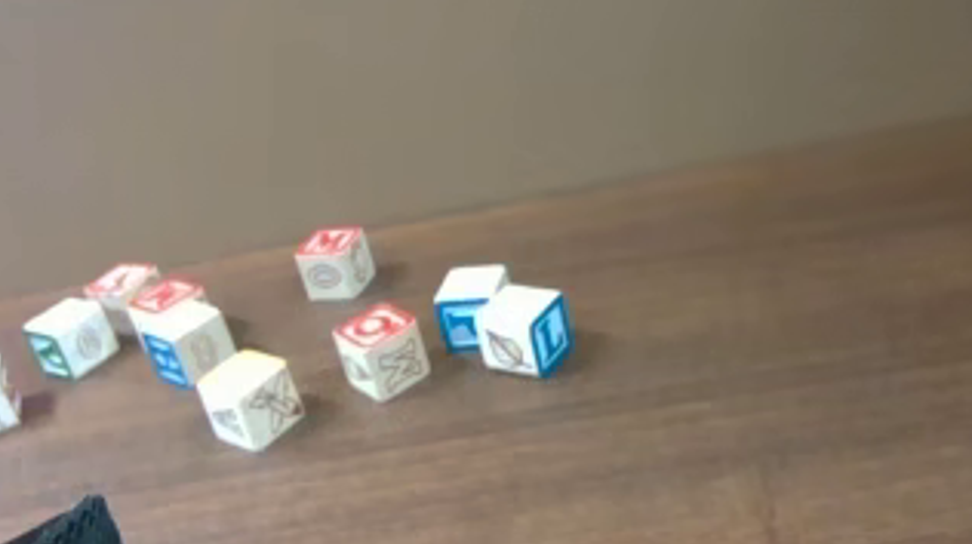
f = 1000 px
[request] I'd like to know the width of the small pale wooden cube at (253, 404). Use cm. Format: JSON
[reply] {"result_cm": 3.8}
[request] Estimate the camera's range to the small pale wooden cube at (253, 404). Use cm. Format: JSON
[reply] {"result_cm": 43.6}
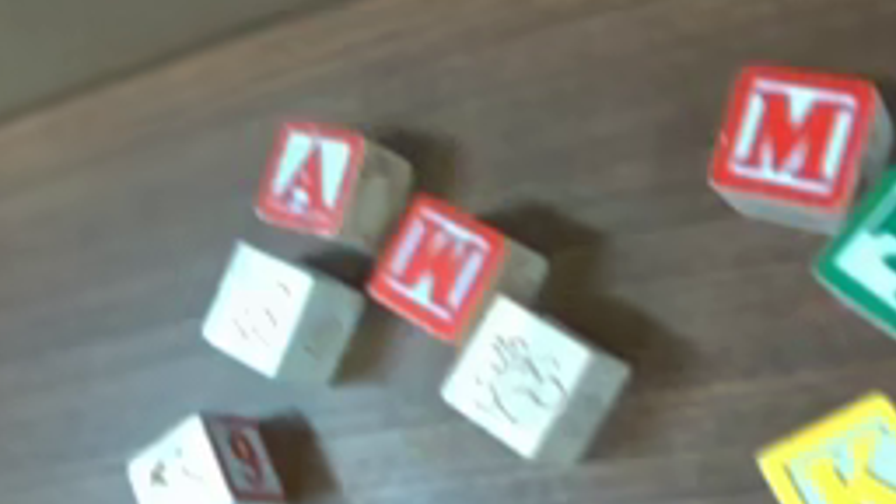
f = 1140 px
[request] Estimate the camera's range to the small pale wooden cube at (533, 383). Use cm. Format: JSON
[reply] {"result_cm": 27.3}
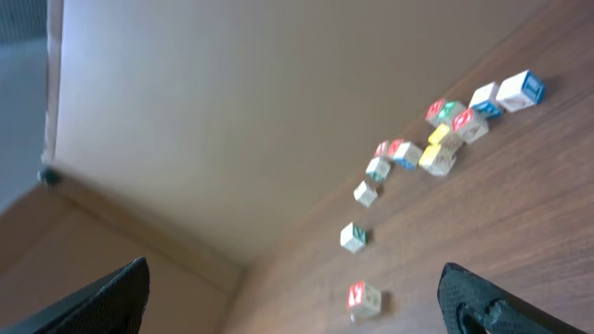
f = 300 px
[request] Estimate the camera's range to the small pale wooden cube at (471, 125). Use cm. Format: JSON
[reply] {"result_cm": 38.7}
